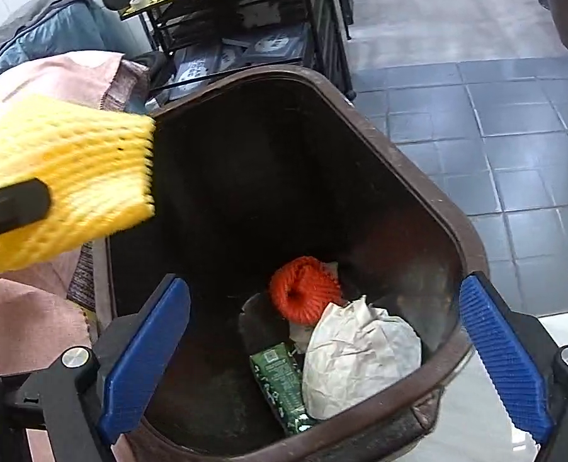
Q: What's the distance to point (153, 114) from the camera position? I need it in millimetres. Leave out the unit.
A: 325
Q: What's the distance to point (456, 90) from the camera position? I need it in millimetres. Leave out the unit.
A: 1224
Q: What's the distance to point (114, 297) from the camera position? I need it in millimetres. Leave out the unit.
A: 221
